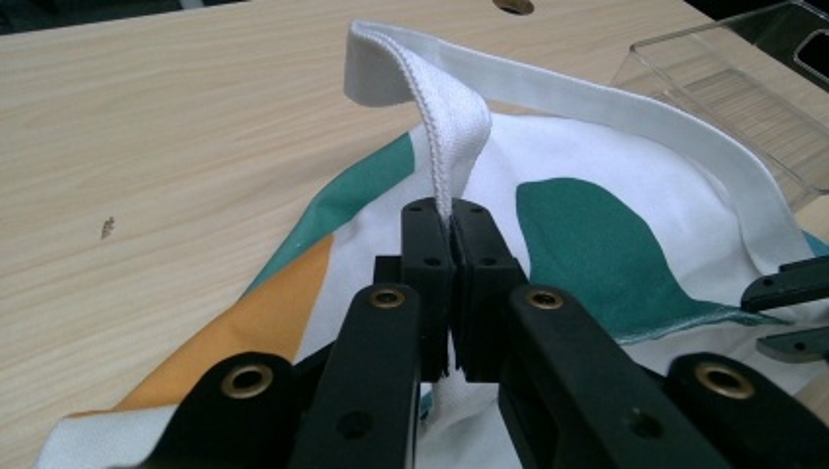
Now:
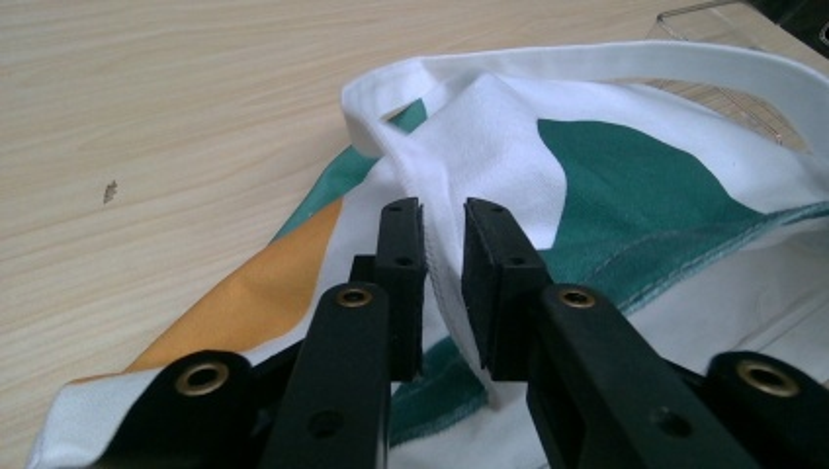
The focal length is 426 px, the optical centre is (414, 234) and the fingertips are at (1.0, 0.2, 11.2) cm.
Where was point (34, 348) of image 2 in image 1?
[32, 383]
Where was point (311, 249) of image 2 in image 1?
[310, 274]
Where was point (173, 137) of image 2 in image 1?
[168, 173]
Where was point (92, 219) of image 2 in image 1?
[90, 255]
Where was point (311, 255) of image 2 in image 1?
[310, 281]
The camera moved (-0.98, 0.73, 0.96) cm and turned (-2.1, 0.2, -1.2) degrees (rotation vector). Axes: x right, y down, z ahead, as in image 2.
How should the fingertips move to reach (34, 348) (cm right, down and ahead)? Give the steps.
Match in image 1: (32, 383)
Lens distortion: small
Without the rotation = (32, 383) rotated by (2.1, -0.2, 1.2) degrees = (31, 358)
Disparity in y = 358 - 348 = 10 px
Pixels from centre = 358 - 234 = 124 px
Depth = (focal length * move down - pixels from centre * move ahead) / disparity = (426 * 0.73 - 124 * 0.96) / 10 = (310.98 - 119.04) / 10 = 191.94 / 10 = 19.2 cm
Right of the camera ~ -17.3 cm
Down from the camera ~ 5.2 cm
From the fingertips = (right, down, depth) - fingertips = (-17.3, 5.2, 19.2) - (1.0, 0.2, 11.2) = (-18.3, 5.0, 8.0) cm
Would closing now pinch that exact spot? no
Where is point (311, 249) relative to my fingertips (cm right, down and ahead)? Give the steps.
Match in image 1: (310, 274)
Lens distortion: small
Without the rotation = (310, 274) rotated by (2.1, -0.2, 1.2) degrees = (308, 256)
Disparity in y = 256 - 249 = 7 px, too small to triangulate
Estimated depth ~ 20.6 cm
Right of the camera = (x - centre x) * depth / focal length = (311 - 414) * 20.6 / 426 = -5.0 cm
Down from the camera = (y - centre y) * depth / focal length = (249 - 234) * 20.6 / 426 = 0.7 cm
From the fingertips = (right, down, depth) - fingertips = (-5.0, 0.7, 20.6) - (1.0, 0.2, 11.2) = (-6.0, 0.5, 9.4) cm
Would closing now pinch that exact spot? no
